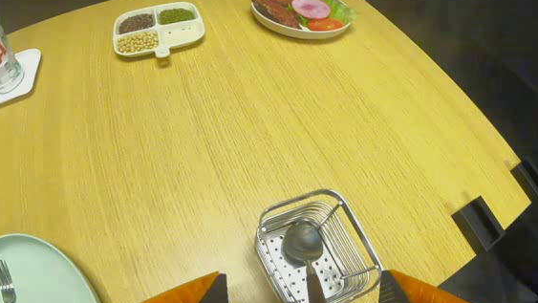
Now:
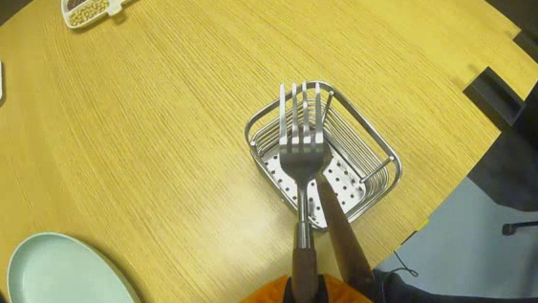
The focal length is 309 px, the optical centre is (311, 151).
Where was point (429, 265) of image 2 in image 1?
out of view
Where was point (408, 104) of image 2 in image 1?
[398, 217]
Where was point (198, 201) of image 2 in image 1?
[188, 259]
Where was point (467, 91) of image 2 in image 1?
[455, 215]
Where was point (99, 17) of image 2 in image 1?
[146, 54]
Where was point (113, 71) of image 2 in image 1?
[144, 113]
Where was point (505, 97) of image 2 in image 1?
[487, 225]
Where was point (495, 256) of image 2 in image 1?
out of view
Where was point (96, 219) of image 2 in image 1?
[86, 244]
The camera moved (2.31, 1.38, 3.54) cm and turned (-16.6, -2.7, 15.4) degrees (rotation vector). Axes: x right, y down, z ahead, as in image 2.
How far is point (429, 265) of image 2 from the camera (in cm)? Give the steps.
Same point in image 1: out of view, so can't triangulate
Depth by eye ~ 109.1 cm
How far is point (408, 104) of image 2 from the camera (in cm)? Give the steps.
Same point in image 1: (398, 217)
Lens distortion: too large to triangulate
Depth by eye ~ 32.7 cm
